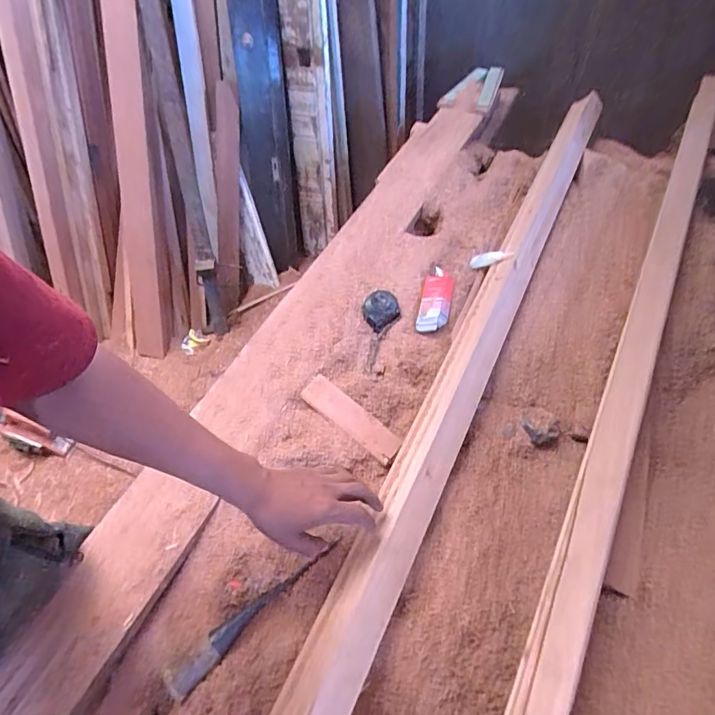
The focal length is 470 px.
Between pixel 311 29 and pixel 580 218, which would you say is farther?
pixel 311 29

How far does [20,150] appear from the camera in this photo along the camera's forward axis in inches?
68.28

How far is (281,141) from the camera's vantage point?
1748 mm

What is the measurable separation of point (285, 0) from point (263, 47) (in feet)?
0.558

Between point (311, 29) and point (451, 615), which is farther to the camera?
point (311, 29)

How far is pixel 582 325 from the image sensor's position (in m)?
0.864

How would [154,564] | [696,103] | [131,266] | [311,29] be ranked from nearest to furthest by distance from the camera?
1. [154,564]
2. [696,103]
3. [311,29]
4. [131,266]

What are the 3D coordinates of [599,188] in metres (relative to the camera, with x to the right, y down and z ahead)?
(0.604, -0.423, 1.171)

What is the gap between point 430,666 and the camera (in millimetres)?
555

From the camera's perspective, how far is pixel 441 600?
1.917 feet

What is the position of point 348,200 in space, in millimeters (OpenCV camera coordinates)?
(-37, -676, 2020)

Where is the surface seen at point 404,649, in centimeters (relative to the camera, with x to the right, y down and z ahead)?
(5.5, 34.6, 55.5)

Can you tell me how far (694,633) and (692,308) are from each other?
576 mm

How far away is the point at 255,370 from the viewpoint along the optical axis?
2.591 feet

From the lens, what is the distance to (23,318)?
0.874ft

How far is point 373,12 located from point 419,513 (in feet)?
5.723

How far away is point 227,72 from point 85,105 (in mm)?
494

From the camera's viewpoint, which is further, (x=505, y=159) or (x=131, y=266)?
(x=131, y=266)

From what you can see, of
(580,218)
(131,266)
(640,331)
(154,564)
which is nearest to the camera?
(154,564)

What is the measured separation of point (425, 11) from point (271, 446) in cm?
179.2

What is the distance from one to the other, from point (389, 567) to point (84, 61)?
5.982ft

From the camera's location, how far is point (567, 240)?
3.370 ft

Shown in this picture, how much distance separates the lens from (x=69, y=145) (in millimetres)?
1601
